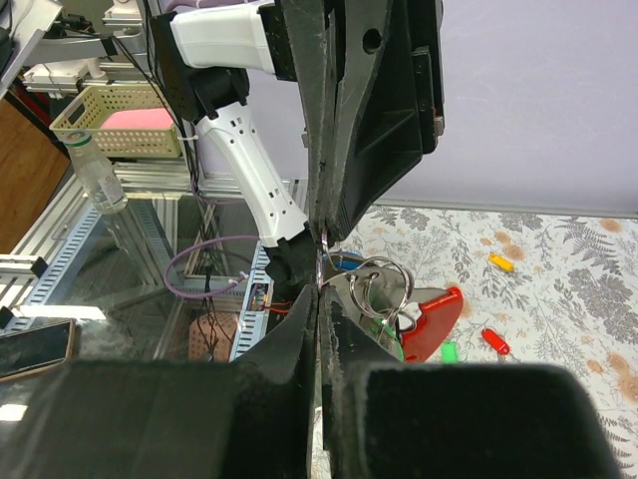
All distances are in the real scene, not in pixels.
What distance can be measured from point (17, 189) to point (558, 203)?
7.537 ft

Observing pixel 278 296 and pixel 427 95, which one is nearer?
pixel 427 95

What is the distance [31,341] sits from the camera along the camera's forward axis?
23.28 inches

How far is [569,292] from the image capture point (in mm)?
678

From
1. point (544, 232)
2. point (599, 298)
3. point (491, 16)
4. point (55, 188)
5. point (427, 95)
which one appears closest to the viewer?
point (427, 95)

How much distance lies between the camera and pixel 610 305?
66.2cm

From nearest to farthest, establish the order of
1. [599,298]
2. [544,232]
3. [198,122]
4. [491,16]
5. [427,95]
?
[427,95] → [198,122] → [491,16] → [599,298] → [544,232]

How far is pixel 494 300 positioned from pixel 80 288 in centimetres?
72.0

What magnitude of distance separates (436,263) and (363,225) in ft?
0.534

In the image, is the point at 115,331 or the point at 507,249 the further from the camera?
the point at 507,249

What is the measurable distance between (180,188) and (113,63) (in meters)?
0.645

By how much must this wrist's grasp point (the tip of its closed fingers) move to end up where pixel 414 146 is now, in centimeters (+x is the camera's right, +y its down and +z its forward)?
(4.7, -6.8, 4.8)

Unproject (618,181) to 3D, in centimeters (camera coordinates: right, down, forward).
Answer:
(63.1, -13.4, 82.2)

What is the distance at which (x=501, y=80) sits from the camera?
684 mm

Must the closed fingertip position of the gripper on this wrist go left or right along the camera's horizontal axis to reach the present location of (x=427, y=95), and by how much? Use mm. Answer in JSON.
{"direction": "right", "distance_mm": 51}

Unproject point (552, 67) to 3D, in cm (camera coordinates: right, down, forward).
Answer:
(39.4, -30.2, 66.1)

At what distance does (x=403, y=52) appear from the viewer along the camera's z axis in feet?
0.566

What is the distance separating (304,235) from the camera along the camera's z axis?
564mm

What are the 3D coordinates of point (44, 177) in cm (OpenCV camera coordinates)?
(-150.8, -36.2, 209.1)

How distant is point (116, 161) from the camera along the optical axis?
92.8cm

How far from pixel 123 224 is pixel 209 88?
0.436 metres

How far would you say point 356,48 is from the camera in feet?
0.518

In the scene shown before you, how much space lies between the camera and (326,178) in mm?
156

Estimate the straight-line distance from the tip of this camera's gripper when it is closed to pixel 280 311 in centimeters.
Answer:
50.5

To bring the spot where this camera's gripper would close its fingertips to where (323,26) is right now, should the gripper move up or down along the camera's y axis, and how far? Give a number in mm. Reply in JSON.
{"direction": "up", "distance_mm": 110}

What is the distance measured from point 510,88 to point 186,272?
2.199 feet

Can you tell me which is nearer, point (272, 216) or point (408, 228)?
point (272, 216)
